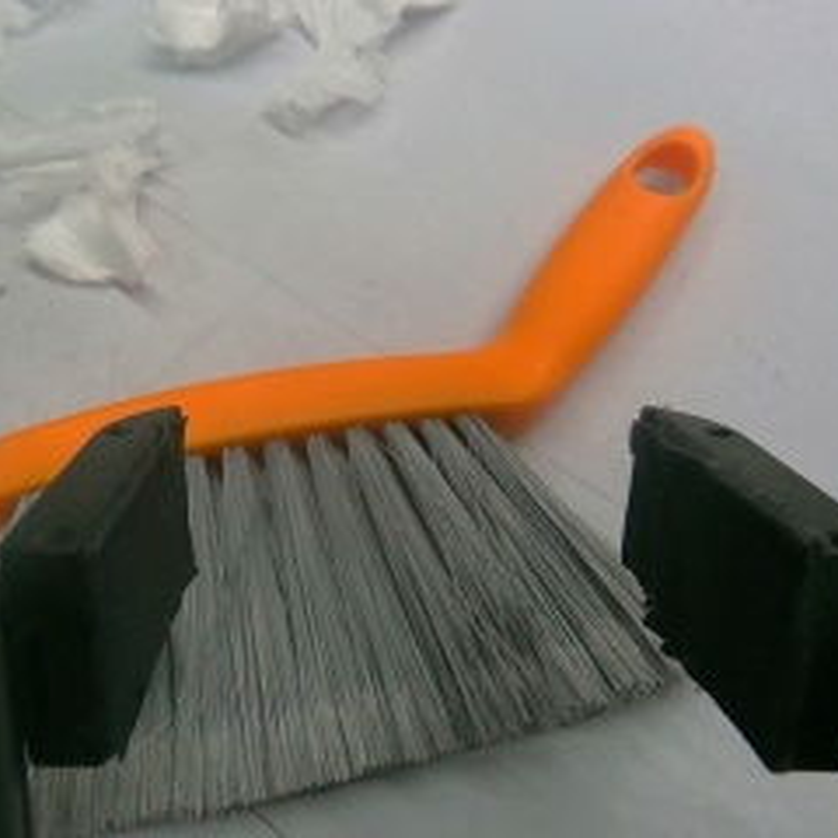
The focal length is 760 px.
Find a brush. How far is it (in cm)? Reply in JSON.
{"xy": [406, 626], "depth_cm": 12.6}
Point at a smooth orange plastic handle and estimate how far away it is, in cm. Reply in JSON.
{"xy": [497, 378], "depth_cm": 16.3}
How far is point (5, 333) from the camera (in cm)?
18.5
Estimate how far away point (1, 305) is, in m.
0.189
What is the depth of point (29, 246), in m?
0.197
